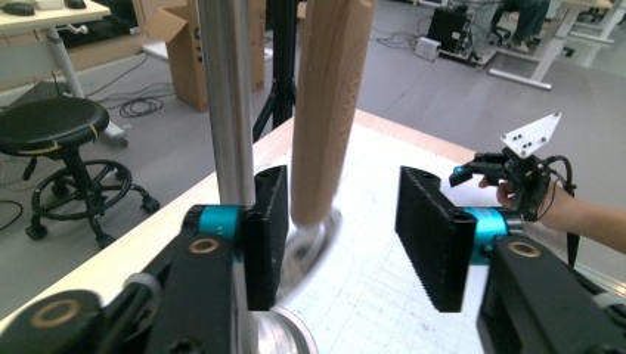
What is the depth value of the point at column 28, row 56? That's 146.1 cm.
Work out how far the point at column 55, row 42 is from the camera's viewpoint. 145.5 cm or so.
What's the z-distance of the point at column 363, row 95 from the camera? The camera is 242.0 cm from the point at column 363, row 95.
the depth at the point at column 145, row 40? Maybe 259.8 cm.
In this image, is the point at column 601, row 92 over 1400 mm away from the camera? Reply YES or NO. YES
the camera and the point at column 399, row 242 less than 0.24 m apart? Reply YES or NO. NO
